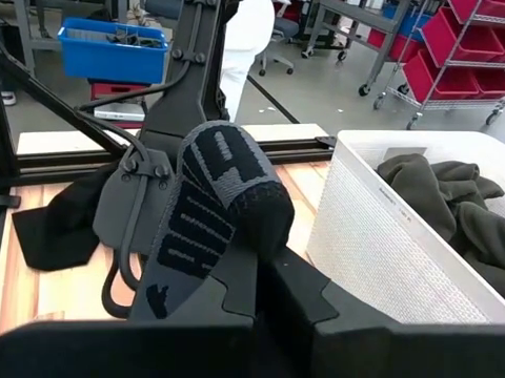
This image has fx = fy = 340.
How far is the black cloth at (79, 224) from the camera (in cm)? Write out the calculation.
Actual size ≈ 10.0 cm
Edges: (61, 191), (93, 251)
Apparent size = sqrt((93 - 61)^2 + (251 - 191)^2) = 68 px
Distance from the camera = focal length * actual size / apparent size = 340 * 10.0 / 68 = 50.0 cm
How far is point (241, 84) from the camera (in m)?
2.008
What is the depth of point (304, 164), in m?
0.822
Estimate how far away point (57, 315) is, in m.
0.428
